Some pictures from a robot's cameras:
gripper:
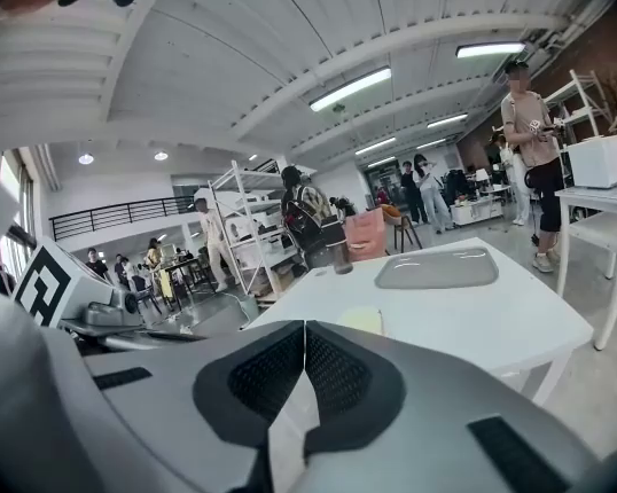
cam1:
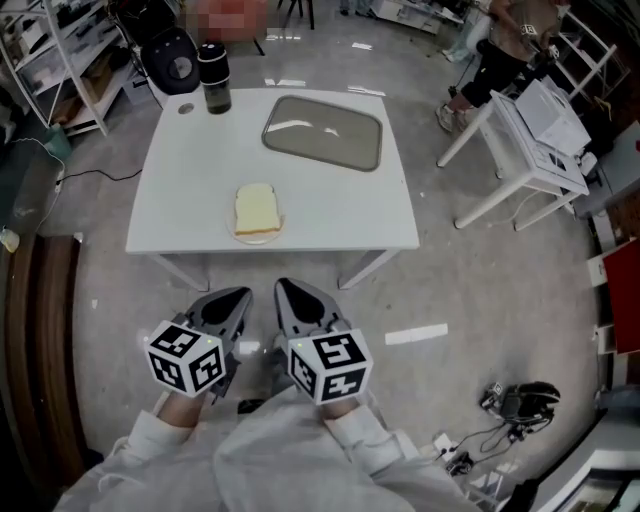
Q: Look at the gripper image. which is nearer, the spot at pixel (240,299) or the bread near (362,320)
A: The bread near (362,320)
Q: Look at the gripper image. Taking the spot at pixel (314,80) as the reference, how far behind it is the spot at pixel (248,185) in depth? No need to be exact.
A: 0.9 m
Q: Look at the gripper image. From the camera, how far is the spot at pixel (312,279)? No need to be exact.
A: 0.8 m
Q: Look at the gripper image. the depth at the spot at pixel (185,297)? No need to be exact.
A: 3.2 m
